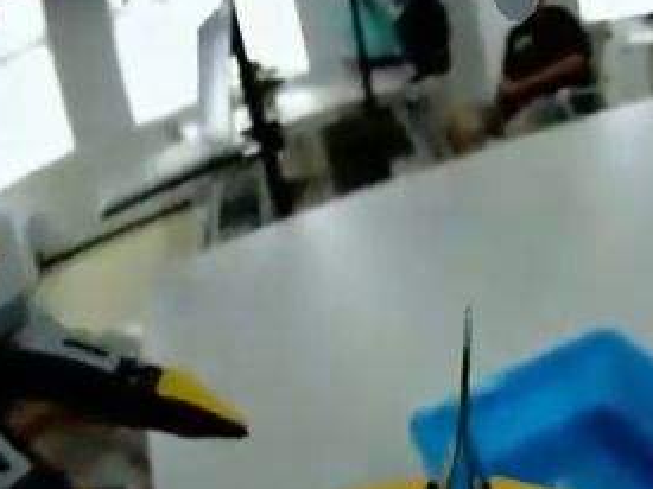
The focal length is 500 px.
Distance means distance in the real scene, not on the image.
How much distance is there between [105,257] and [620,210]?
12.803ft

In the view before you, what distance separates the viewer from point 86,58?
3627mm

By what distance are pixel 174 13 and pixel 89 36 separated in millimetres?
755

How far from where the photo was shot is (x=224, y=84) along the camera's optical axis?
82.8 cm

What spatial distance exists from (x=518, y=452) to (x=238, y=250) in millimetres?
516

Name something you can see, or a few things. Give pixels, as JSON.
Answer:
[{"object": "tweezers", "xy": [466, 397]}]

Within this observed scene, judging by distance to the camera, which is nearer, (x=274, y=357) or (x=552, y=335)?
(x=552, y=335)

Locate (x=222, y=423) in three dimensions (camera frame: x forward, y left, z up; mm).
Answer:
(229, 54, -85)

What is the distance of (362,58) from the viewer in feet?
5.88

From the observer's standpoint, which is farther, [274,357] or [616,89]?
[616,89]

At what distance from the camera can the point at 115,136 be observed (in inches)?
152.33

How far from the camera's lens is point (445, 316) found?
40.4 cm

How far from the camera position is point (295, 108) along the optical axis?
8.282ft

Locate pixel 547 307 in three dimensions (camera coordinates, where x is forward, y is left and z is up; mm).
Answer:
(368, -173, -52)

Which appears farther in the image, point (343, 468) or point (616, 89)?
point (616, 89)

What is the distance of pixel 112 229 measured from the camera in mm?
4112

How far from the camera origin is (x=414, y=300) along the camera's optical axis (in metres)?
0.44

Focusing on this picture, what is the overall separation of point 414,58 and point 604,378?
1.99m
